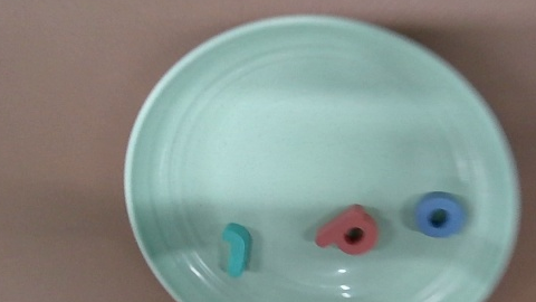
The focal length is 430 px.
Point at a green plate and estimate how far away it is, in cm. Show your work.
Position in the image: (304, 91)
Opposite edges: (126, 154), (517, 229)
Span in pixels = sqrt((517 - 126)^2 + (229 - 154)^2) = 398 px
Actual span: about 19.3 cm
Depth = focal length * actual span / span in pixels = 430 * 19.3 / 398 = 20.9 cm
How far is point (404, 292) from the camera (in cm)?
25.0
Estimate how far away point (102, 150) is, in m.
0.244
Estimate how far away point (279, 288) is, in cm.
26.0
